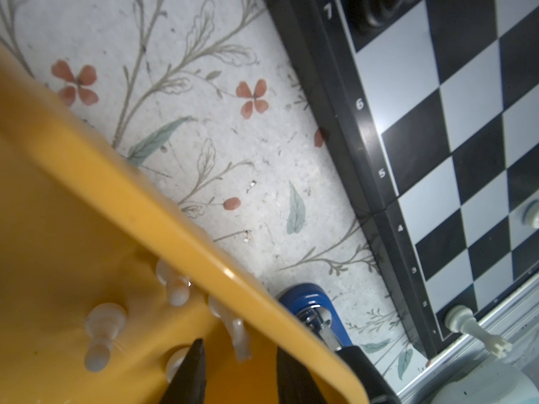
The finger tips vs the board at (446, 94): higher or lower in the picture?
Lower.

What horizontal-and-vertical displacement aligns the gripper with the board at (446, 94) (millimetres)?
Right 91 mm / up 85 mm.

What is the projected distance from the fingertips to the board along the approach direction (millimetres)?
53 mm.

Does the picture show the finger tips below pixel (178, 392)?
No.

